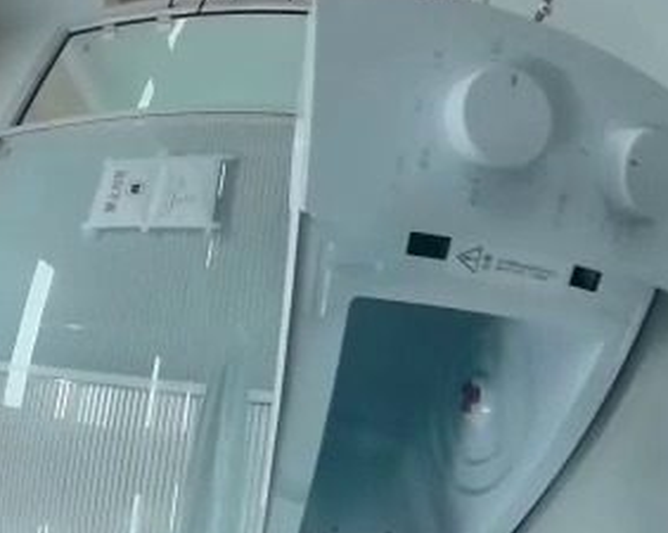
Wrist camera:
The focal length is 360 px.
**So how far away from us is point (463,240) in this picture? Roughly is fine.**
I'd say 20 cm.

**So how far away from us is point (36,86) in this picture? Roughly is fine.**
I'd say 147 cm.

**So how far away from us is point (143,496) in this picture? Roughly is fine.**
I'd say 73 cm.

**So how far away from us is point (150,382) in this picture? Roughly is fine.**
I'd say 88 cm.

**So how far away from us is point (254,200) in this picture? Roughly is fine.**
I'd say 121 cm.

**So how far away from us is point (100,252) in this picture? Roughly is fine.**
I'd say 105 cm.

